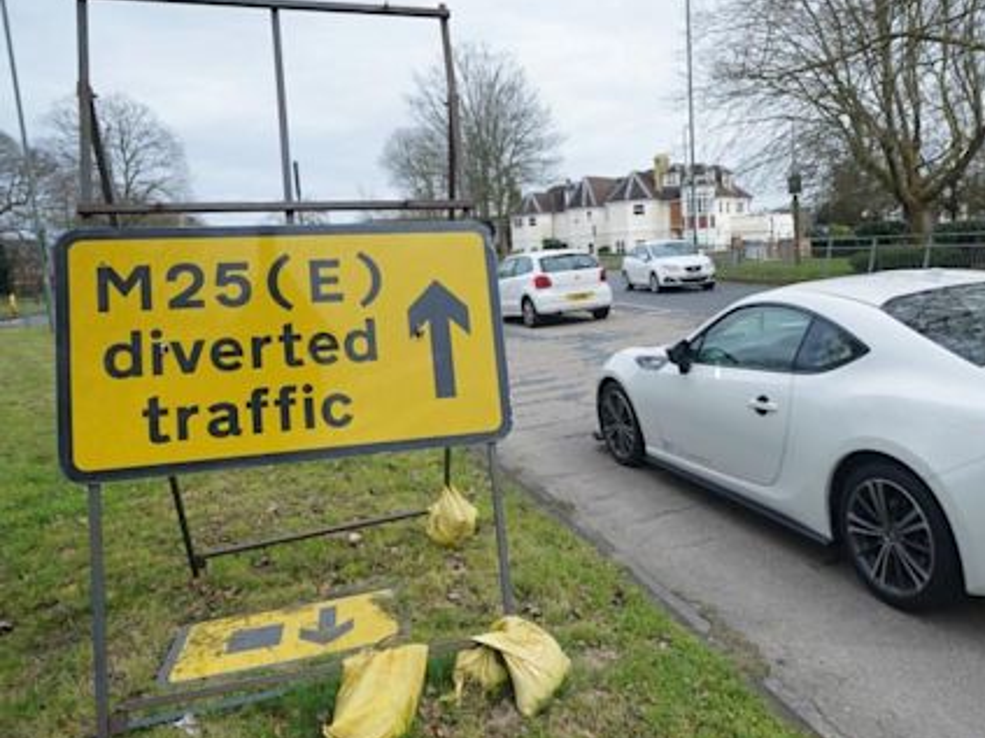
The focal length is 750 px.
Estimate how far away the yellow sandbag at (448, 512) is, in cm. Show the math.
Opposite edges: (452, 486), (452, 546)
Physical size ~ 31.9 cm
Size in the image = 546 - 486 = 60 px
Distance = focal length * physical size / size in the image = 750 * 31.9 / 60 = 398.8 cm
